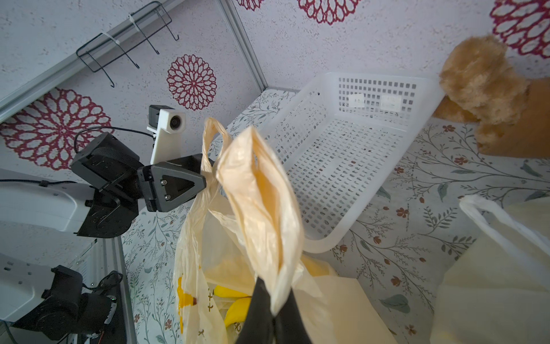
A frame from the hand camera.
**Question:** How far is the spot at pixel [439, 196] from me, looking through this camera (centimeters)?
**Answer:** ~30.6 cm

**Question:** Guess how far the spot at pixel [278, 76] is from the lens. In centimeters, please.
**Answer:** ~74.8 cm

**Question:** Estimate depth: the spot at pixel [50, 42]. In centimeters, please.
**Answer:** ~45.1 cm

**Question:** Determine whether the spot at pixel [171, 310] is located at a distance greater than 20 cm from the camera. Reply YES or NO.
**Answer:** YES

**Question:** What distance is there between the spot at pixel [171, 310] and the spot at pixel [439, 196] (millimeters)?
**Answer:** ~522 mm

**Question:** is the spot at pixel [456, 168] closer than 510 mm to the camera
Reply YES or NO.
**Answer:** YES

